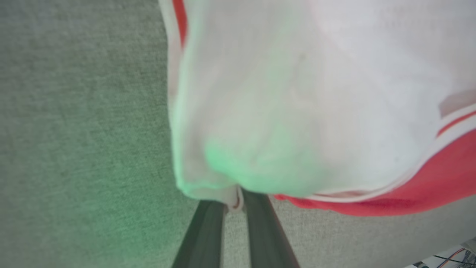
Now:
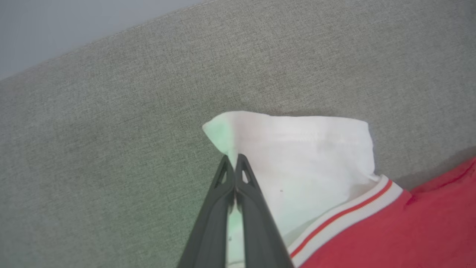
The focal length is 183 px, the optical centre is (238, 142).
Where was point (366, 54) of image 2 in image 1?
out of view
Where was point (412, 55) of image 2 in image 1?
out of view
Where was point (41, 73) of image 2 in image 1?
out of view
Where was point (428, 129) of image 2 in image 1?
out of view
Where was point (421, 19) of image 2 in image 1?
out of view
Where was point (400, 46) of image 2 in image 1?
out of view
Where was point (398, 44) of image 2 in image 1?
out of view
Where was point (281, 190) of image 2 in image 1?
out of view
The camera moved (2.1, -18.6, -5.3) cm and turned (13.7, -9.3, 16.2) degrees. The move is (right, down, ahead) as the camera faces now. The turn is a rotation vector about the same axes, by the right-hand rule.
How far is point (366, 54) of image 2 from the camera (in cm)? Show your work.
In image 1: out of view, so can't triangulate
Depth by eye ≈ 14.9 cm
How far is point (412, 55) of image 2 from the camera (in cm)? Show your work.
In image 1: out of view, so can't triangulate
Depth by eye ≈ 15.3 cm
